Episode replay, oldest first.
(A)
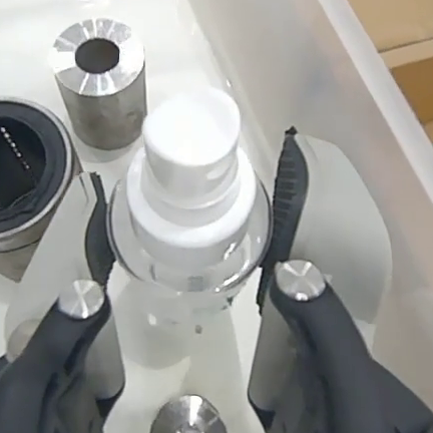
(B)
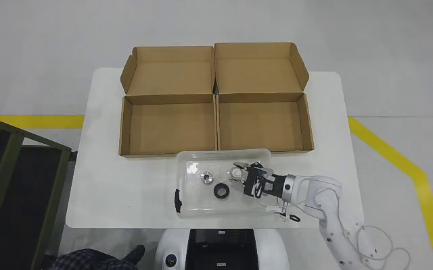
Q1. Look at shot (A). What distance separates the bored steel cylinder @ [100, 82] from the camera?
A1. Estimated at 188 mm.

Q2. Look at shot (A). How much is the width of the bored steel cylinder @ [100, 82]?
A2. Around 33 mm across.

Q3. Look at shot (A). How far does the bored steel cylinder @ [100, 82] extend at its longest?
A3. close to 57 mm

